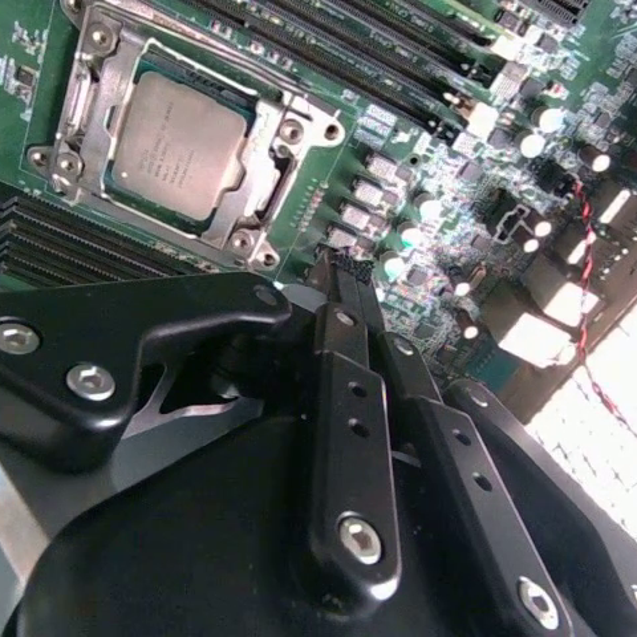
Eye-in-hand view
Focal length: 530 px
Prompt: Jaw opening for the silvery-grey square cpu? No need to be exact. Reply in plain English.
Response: Around 4 cm across.

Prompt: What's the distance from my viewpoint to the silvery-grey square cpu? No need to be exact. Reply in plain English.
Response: I'd say 18 cm.

